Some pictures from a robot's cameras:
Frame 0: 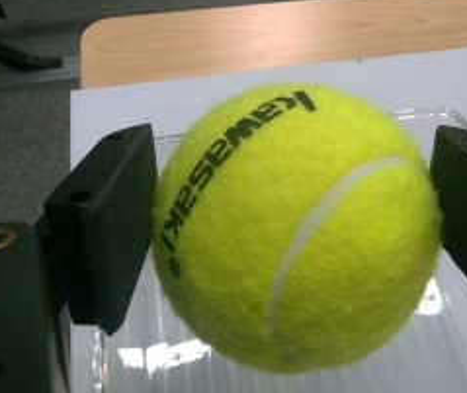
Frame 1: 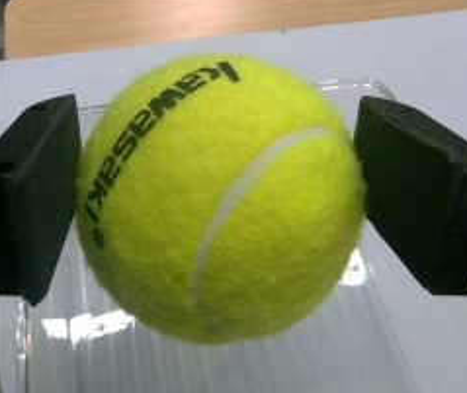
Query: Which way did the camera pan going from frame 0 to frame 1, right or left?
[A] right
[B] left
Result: [A] right
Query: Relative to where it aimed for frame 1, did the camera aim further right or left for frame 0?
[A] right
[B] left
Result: [B] left
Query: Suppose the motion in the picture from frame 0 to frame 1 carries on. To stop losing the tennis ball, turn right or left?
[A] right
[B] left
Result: [B] left
